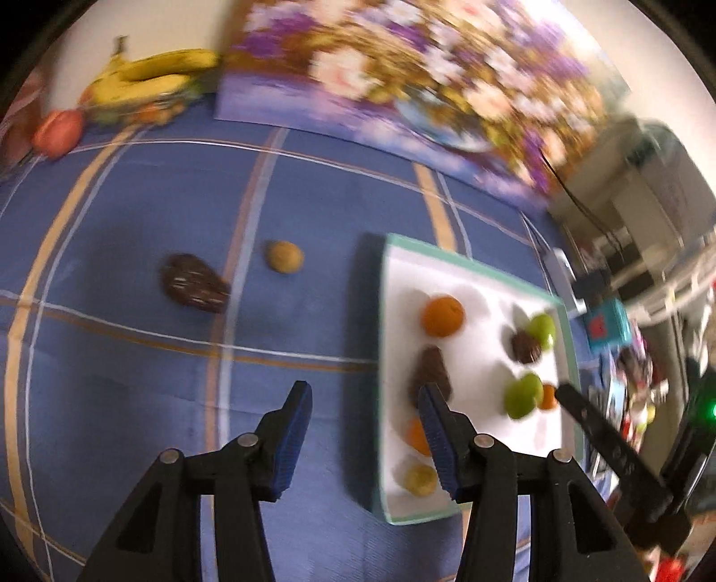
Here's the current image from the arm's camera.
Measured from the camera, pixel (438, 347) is 22.0 centimetres away.
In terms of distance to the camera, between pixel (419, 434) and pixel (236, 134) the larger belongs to pixel (236, 134).
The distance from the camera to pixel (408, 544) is 16.1 centimetres.
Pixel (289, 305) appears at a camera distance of 20.5 centimetres.
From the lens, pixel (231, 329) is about 18.2 centimetres away.
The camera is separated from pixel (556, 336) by 31.8 centimetres.
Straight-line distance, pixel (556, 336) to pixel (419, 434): 27.6 centimetres.
